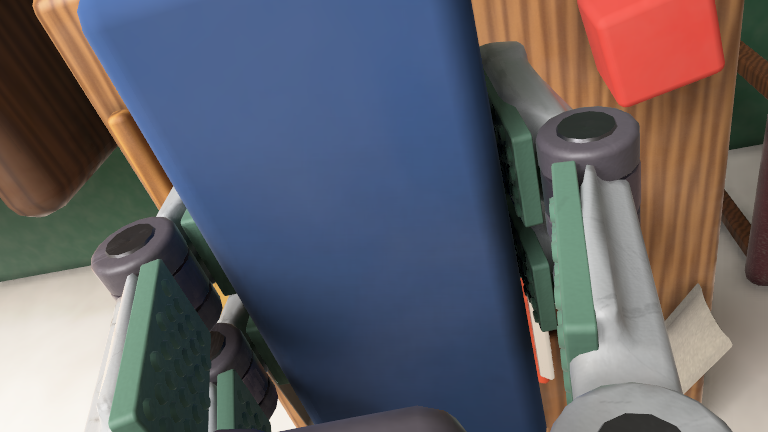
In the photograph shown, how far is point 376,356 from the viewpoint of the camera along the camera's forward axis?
115 millimetres

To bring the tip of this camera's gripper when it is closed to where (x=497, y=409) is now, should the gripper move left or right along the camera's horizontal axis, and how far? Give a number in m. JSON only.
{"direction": "right", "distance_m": 0.026}

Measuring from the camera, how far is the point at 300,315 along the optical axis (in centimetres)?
10.8

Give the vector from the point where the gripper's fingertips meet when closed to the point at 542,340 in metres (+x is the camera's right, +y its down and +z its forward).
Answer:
(0.174, 0.140, 0.472)

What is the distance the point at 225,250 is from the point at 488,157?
0.159 ft

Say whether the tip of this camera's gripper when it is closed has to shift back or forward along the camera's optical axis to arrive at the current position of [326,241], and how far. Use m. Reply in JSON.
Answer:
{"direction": "back", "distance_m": 0.039}

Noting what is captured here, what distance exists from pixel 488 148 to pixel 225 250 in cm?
4.9

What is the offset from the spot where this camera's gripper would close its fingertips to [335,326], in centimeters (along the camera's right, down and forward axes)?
(-0.9, 2.5, -2.6)

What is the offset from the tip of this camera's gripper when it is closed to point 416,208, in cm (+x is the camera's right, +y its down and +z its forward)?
(0.6, 0.2, -4.3)

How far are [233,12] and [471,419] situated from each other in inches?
3.93

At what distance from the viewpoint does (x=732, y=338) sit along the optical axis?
1019mm

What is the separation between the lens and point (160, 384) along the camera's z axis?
7.6cm

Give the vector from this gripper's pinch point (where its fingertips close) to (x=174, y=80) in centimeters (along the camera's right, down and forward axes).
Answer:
(-3.0, -1.6, -5.6)

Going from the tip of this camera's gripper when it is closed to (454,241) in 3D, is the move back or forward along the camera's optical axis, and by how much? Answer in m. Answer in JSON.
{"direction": "back", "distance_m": 0.039}

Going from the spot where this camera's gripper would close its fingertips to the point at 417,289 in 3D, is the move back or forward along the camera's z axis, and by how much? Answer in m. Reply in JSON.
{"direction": "back", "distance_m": 0.032}

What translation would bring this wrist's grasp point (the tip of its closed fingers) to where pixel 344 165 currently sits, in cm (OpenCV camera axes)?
(-0.6, -0.4, -4.8)

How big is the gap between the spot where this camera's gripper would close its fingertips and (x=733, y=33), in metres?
0.521

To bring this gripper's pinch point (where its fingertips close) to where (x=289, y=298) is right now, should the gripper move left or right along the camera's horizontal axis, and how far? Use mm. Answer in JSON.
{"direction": "left", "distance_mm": 17}

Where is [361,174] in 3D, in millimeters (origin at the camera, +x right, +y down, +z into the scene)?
(-4, -7, 89)

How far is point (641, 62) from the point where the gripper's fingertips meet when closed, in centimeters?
39.1
